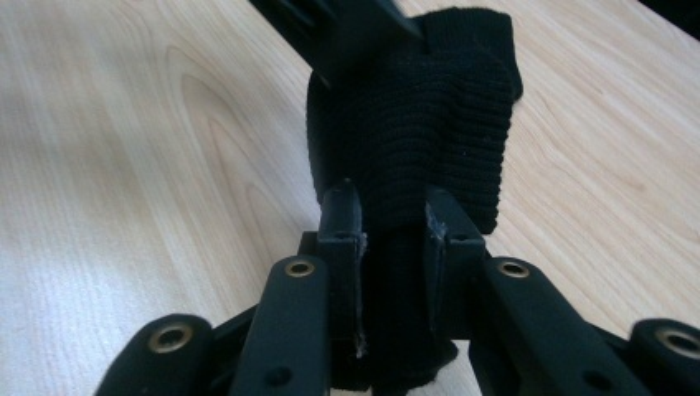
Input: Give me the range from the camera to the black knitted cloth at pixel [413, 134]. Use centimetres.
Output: Measured from the camera, the black knitted cloth at pixel [413, 134] is 9.2 centimetres away.
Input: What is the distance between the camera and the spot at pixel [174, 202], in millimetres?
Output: Measured from the camera, the spot at pixel [174, 202] is 173 millimetres away.
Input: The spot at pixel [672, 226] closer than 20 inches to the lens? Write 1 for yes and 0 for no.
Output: 1
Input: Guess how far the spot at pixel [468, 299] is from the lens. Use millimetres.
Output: The z-distance from the camera to the spot at pixel [468, 299] is 76 millimetres.
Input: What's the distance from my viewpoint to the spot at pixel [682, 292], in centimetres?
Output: From the viewpoint of this photo, the spot at pixel [682, 292] is 19.9 centimetres away.
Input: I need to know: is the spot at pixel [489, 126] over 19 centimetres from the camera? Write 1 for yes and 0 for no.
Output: 0
